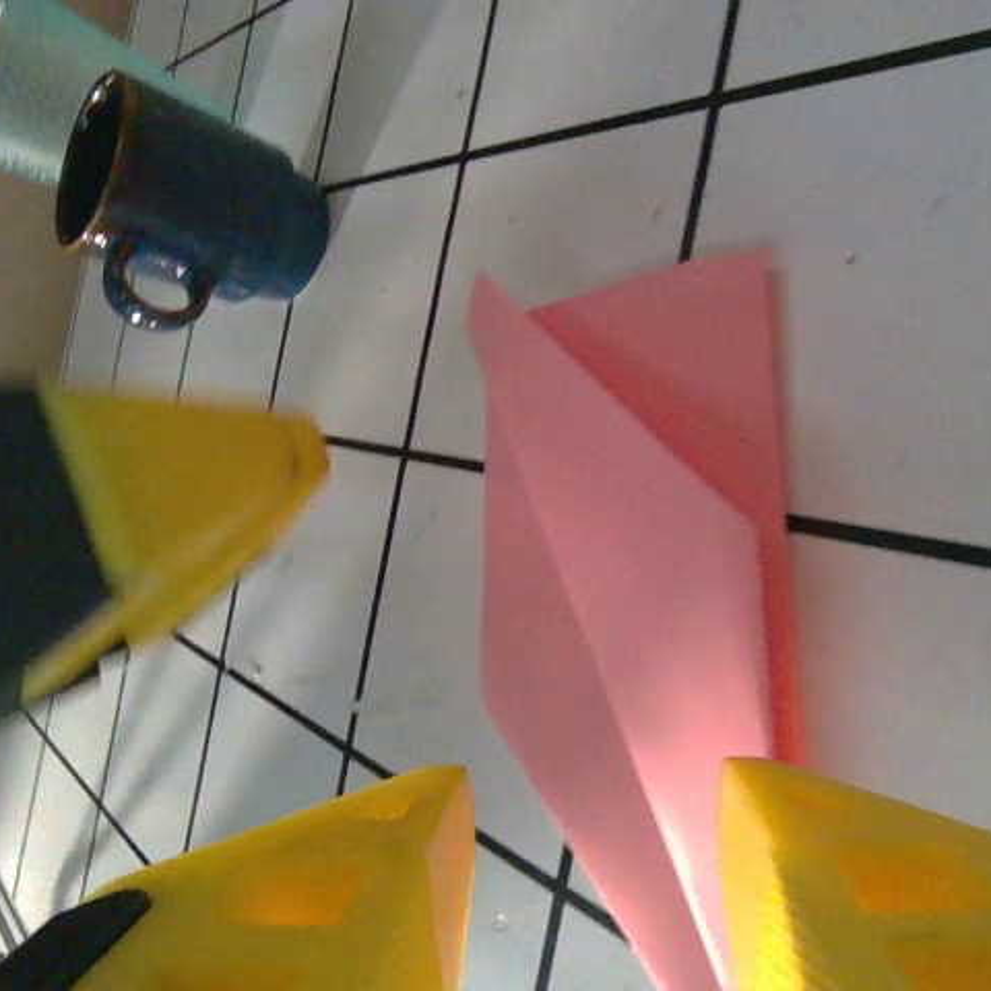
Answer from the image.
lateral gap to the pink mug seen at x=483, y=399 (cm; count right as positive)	not in this picture
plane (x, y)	x=636, y=599
